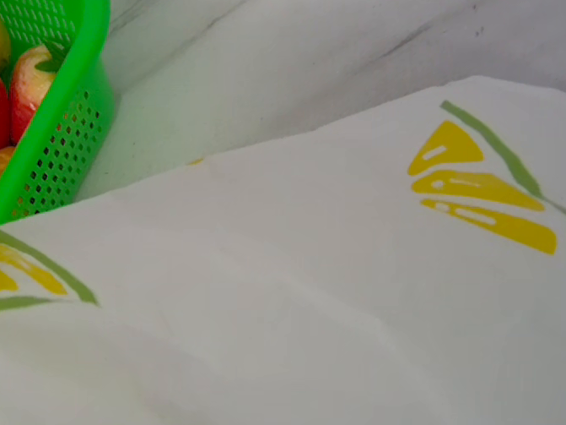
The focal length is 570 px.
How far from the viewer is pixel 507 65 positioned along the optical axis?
1.121 ft

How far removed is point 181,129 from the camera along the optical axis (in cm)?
36.0

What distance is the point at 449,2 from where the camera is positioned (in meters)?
0.359

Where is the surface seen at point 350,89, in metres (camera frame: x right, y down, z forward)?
(0.033, -0.065, 0.351)

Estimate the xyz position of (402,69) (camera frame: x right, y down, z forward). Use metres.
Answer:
(0.060, -0.073, 0.349)

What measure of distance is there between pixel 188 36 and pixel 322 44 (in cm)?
8.8

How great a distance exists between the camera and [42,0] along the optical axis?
1.094 ft

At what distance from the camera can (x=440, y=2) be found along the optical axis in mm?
360

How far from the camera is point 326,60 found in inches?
14.15

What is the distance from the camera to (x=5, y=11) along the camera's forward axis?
1.171 ft

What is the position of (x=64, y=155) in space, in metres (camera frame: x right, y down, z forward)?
(-0.127, -0.031, 0.312)

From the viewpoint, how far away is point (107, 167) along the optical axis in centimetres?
35.8

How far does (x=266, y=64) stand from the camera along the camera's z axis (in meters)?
0.365
